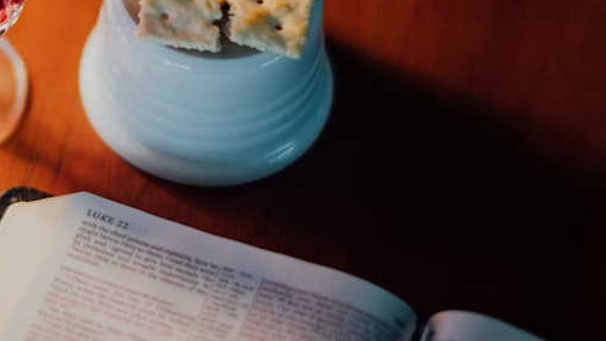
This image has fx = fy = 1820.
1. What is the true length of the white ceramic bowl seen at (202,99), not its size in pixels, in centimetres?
8.0 centimetres
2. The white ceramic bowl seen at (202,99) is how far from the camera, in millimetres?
583 millimetres
